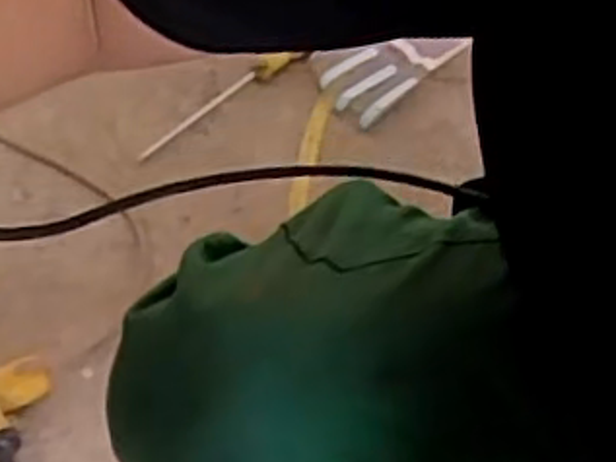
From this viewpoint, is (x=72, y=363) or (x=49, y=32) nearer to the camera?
(x=49, y=32)

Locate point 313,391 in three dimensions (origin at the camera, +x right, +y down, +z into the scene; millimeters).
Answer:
(2, 61, 415)

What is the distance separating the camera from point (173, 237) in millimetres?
934

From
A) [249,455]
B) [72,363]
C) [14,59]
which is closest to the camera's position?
[14,59]

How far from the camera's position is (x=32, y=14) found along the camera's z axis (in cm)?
33.4

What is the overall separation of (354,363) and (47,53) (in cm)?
16.7

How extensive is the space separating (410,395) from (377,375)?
16mm

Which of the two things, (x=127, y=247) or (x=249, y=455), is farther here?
(x=127, y=247)

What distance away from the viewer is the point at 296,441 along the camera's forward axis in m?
0.412

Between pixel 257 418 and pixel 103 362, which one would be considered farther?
pixel 103 362

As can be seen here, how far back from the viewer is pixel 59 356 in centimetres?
84.8

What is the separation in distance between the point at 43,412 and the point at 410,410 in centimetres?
47.2

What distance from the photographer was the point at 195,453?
412 millimetres

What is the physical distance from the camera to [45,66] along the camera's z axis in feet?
1.159

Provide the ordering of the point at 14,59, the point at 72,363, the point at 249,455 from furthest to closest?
the point at 72,363, the point at 249,455, the point at 14,59

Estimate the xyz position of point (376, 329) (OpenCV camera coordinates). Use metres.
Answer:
(0.027, 0.039, 0.437)

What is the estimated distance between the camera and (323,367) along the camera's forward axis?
0.419 metres

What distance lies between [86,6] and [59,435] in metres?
0.548

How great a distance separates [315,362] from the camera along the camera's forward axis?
0.419 m

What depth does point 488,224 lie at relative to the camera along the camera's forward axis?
53.9cm

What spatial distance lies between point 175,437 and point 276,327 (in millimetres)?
56

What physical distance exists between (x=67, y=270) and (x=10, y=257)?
49 mm

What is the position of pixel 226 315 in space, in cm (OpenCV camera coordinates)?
(-3.2, 3.3, 43.0)
